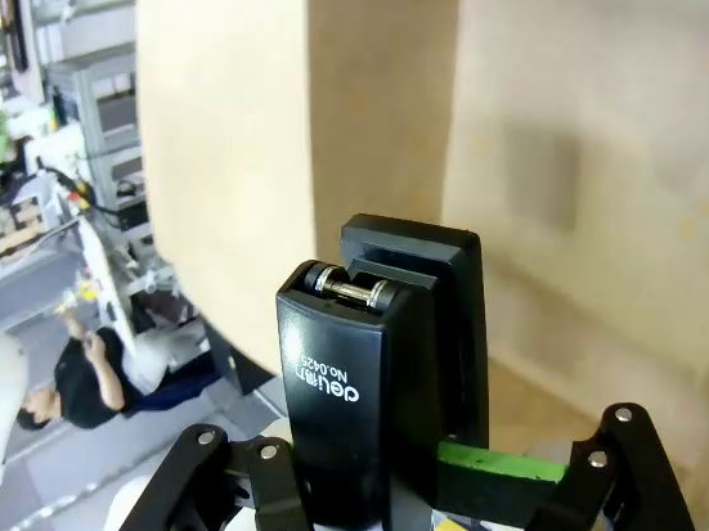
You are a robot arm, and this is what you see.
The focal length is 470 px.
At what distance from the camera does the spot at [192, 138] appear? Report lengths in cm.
23.5 centimeters
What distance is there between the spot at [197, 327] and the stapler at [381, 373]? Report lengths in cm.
229.6 centimeters
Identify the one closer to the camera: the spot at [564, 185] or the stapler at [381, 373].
The stapler at [381, 373]
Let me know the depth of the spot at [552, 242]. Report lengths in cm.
20.0 centimeters
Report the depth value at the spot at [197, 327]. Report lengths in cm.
222.7 centimeters
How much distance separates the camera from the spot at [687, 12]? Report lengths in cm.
11.8 centimeters
